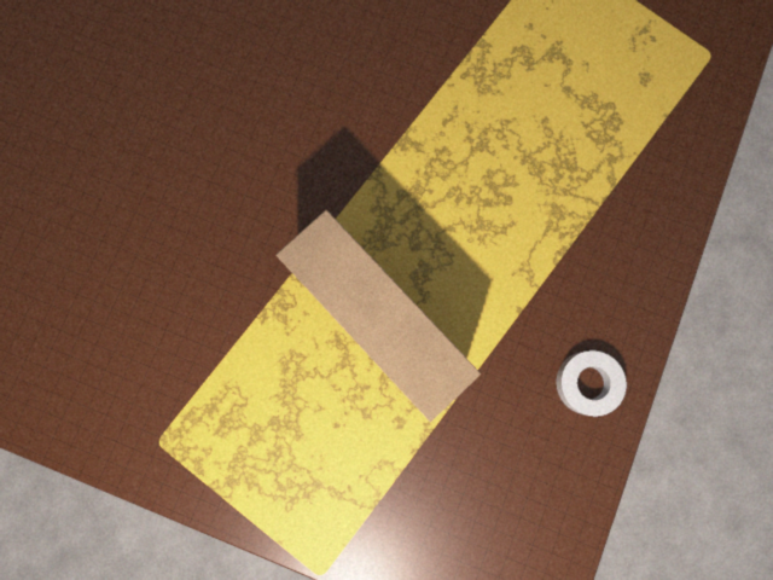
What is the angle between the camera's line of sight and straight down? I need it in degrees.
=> 8 degrees
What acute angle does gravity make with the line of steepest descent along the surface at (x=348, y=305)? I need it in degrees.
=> 90 degrees
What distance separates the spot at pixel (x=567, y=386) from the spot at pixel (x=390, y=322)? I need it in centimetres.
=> 20.4 centimetres
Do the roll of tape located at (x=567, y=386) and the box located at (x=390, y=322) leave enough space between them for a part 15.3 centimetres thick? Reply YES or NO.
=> NO
